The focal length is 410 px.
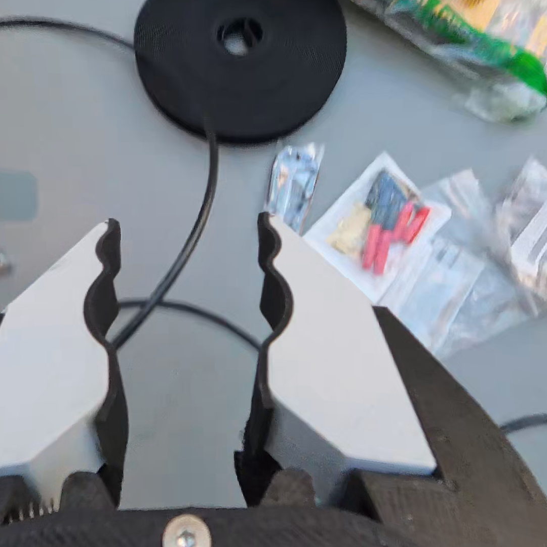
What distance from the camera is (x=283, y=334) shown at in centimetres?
8.9

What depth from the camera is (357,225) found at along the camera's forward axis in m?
0.366

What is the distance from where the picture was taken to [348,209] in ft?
1.201

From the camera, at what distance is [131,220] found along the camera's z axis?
33.8 cm

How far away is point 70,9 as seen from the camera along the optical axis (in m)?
0.354

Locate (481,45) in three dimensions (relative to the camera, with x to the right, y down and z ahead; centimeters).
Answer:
(16.5, -19.3, 37.3)

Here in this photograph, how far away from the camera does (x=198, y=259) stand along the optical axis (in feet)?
1.127

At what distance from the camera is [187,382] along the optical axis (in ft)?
1.082

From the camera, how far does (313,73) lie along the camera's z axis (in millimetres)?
361

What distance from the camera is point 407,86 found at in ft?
1.292

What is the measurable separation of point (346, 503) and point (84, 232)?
323 mm

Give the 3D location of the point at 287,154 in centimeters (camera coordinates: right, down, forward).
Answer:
(0.7, -10.7, 36.3)

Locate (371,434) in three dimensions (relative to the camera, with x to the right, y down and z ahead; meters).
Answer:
(0.015, 0.026, 0.072)
